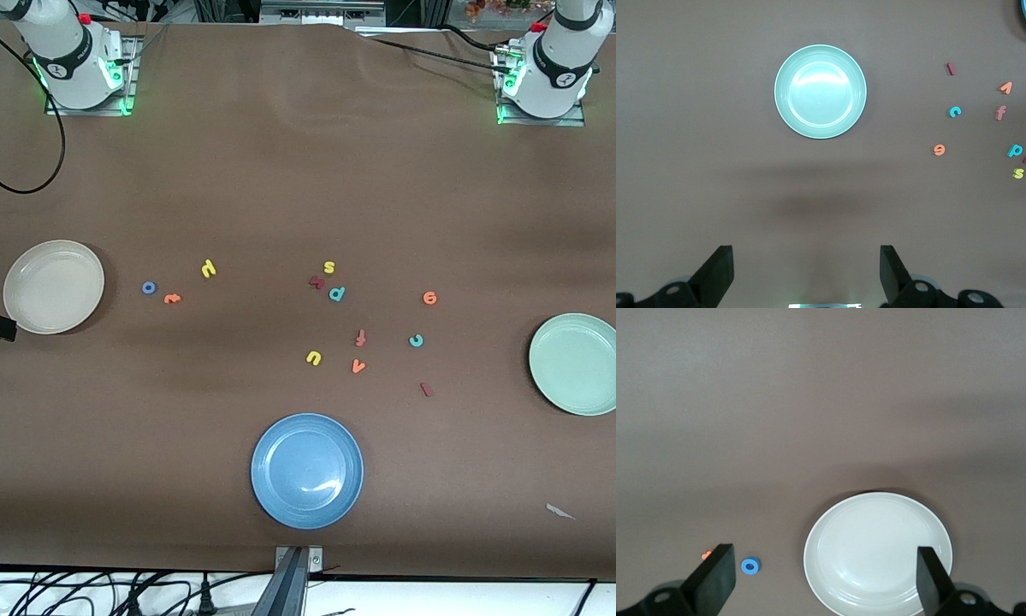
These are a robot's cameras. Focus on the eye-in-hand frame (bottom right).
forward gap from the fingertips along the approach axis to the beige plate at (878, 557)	10.0 in
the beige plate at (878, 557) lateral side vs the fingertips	right
